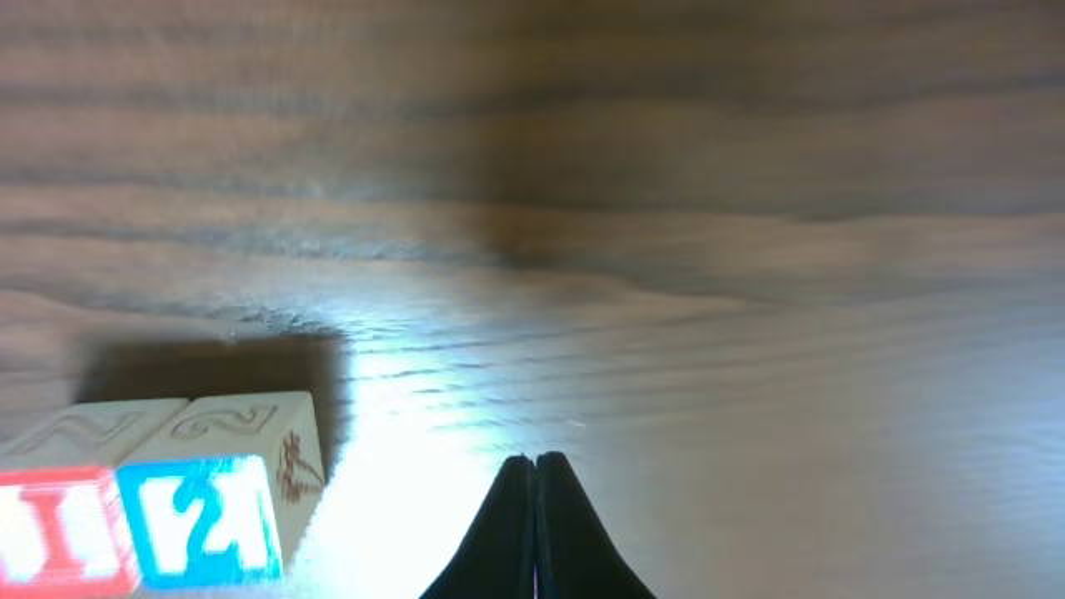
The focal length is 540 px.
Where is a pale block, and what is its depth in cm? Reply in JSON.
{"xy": [260, 425], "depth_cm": 11.8}
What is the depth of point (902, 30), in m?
0.120
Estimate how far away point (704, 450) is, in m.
0.144
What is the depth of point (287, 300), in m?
0.128
